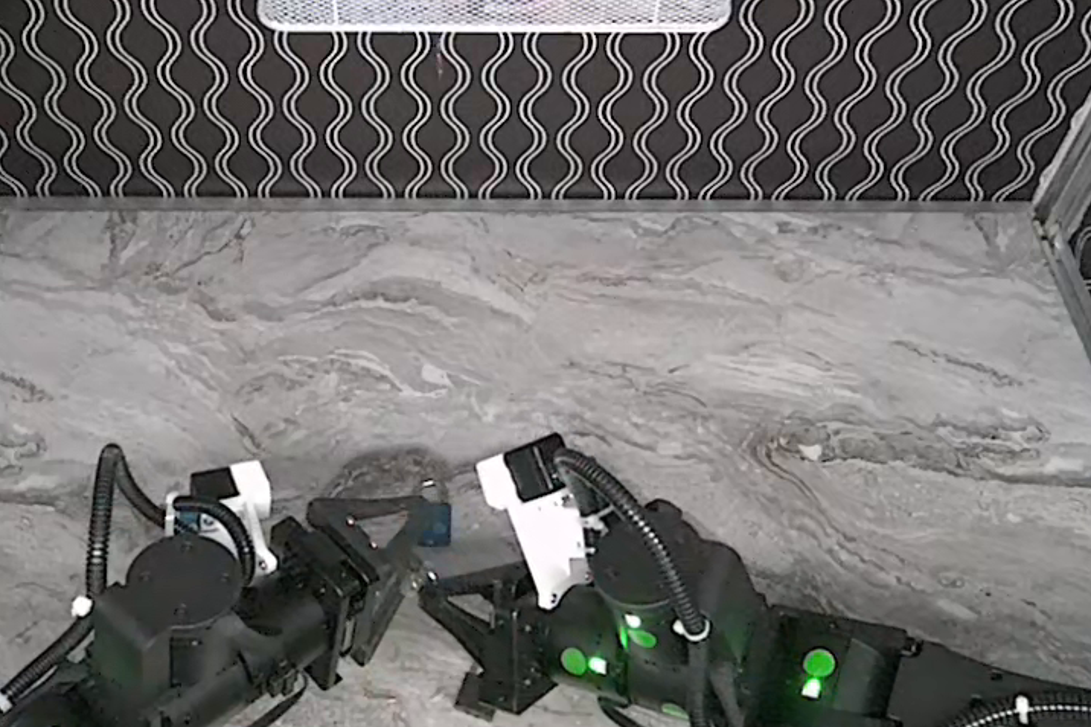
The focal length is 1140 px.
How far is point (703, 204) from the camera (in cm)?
126.4
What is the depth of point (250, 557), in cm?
64.8
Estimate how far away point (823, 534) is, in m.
0.984
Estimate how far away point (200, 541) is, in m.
0.581
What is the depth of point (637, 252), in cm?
118.5
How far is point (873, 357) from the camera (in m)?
1.108
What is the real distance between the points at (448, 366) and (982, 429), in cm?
49.7
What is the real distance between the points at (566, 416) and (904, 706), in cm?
54.3
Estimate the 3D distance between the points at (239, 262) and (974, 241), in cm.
77.1
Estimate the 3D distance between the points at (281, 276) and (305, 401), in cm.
16.3
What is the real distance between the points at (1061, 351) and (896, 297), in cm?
16.0
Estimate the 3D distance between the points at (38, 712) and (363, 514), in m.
0.209
